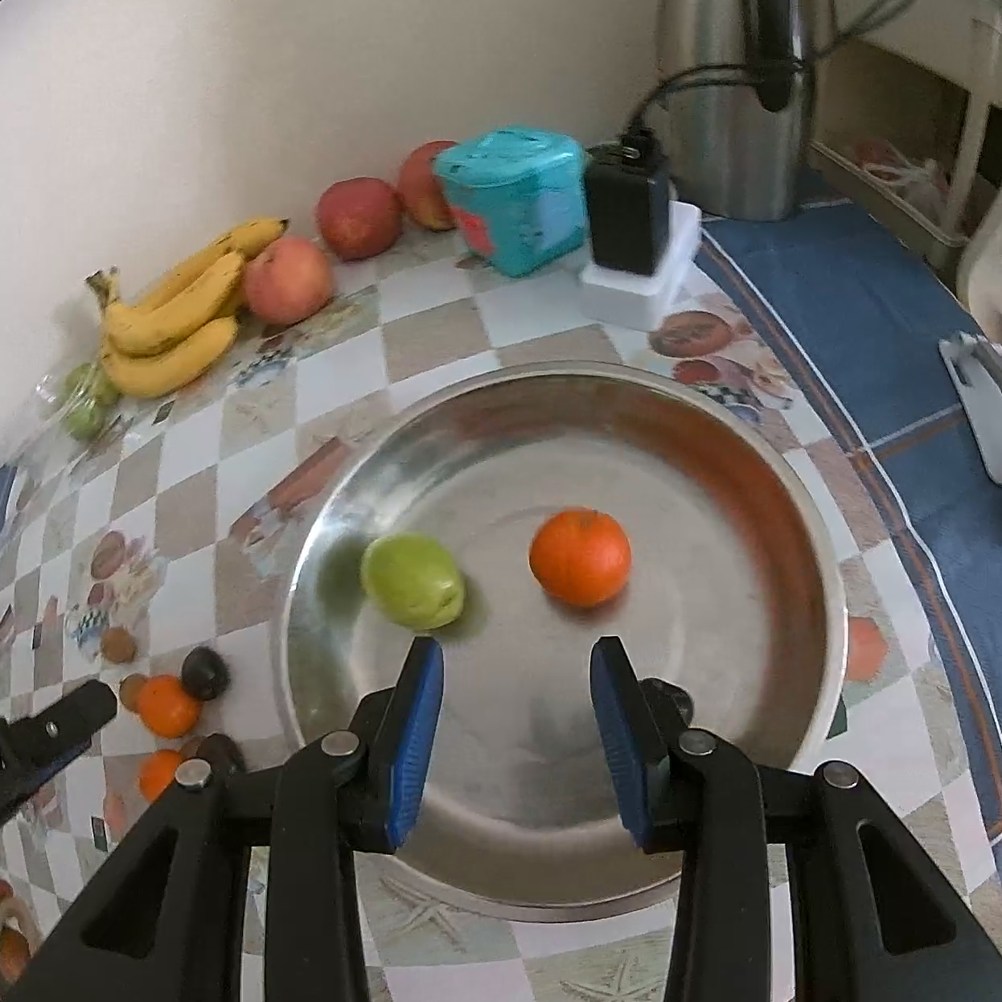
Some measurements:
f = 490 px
**Pick the item nearer the photo's right edge: the orange fruit near [580, 557] or the green fruit near [412, 580]? Answer in JSON.**
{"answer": "the orange fruit"}

**If the image is split into two equal columns numbered 0 and 1 from the right, which holds the round metal pan near [716, 471], column 0 or column 1? Answer in JSON.**
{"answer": "column 0"}

**To keep the green fruit near [412, 580] from colliding with the orange fruit near [580, 557], which sideways direction in the image should it not be moved, right or left? Answer in JSON.**
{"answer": "right"}

